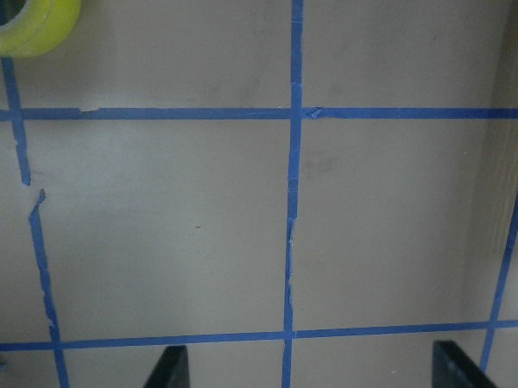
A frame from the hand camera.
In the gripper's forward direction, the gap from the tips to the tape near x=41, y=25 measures 144 millimeters.
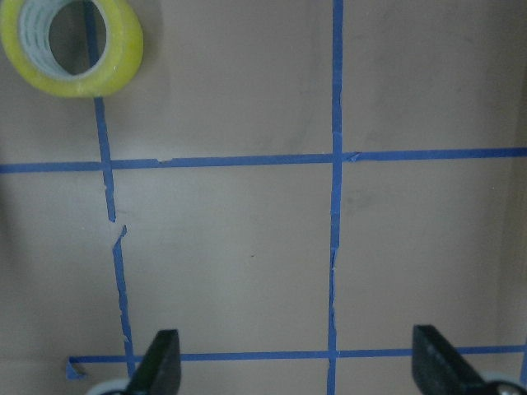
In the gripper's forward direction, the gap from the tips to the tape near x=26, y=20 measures 204 millimeters.
